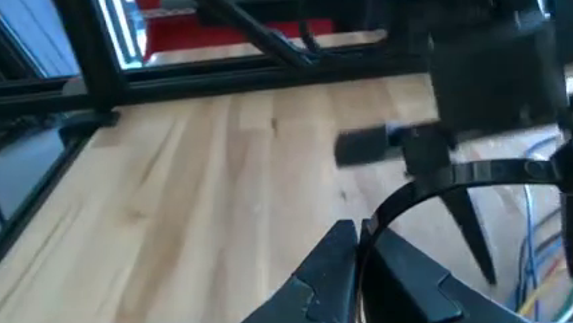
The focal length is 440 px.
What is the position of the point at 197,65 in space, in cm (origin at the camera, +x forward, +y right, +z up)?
(55.1, -11.0, 12.0)

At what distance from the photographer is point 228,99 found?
506 mm

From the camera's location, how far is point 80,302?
27.2 cm

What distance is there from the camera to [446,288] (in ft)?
0.217

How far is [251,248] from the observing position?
29.2 centimetres

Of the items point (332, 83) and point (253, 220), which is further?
point (332, 83)

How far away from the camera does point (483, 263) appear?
0.231 m

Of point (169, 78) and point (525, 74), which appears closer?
point (525, 74)

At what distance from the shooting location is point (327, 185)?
34.1 cm

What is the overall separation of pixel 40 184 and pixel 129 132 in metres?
0.103

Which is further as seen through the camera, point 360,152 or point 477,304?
point 360,152

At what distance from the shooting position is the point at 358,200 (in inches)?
12.59

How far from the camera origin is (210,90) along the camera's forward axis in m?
0.519

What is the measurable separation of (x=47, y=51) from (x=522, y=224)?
2.696 metres

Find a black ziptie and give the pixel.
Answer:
(481, 180)

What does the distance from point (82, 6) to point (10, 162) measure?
172 millimetres

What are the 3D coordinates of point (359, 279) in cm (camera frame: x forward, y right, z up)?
(7.7, 1.3, -2.1)

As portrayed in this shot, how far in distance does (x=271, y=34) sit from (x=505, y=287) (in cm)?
35.7
